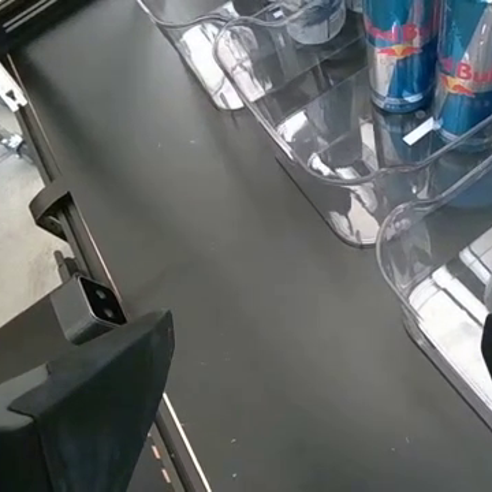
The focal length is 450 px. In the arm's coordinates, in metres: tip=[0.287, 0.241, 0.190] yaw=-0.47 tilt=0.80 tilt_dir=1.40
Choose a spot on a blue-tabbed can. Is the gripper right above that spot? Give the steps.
Blue-tabbed can: at (487, 26)
Spot straight below the gripper: (391, 392)
Gap right in the image ≈ 0.074 m
Gap up in the image ≈ 0.180 m
Image right, in the arm's axes = (cos(yaw), sin(yaw)) = (cos(-0.47), sin(-0.47)) = (0.892, -0.453)
Image up, in the arm's axes = (-sin(yaw), cos(yaw)) = (0.453, 0.892)
Move = gap right × image right + gap up × image up = 0.074 × (0.892, -0.453) + 0.180 × (0.453, 0.892) = (0.148, 0.127) m
Goal = tip + move = (0.287, 0.241) + (0.148, 0.127) = (0.435, 0.368) m
Length of the move = √(0.148² + 0.127²) = 0.195 m
Lined up (within 0.02 m)? 0.195 ≥ 0.02, so no
